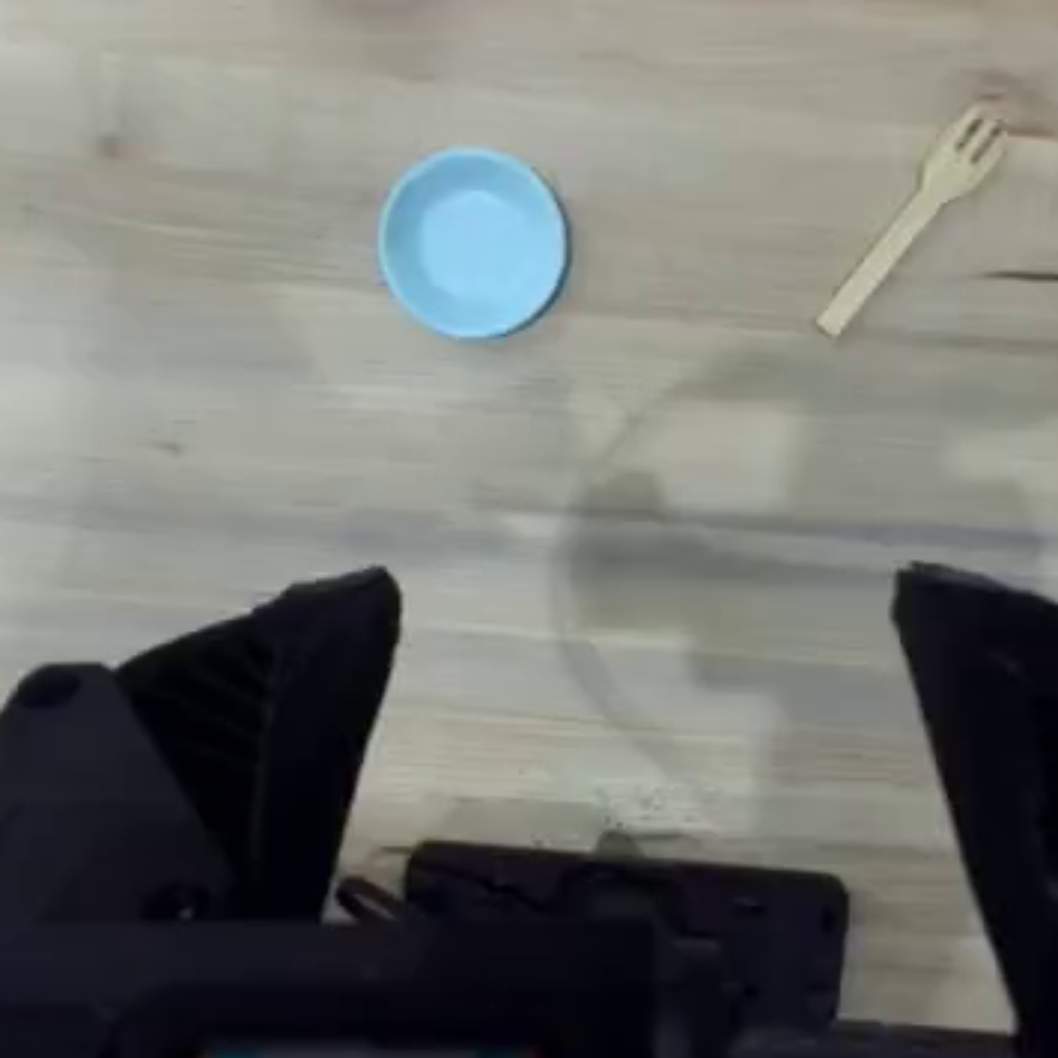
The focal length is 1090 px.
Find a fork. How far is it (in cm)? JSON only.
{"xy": [910, 227], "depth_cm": 46.7}
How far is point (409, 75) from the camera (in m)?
0.46
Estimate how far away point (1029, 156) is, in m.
0.47
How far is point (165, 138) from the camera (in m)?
0.47
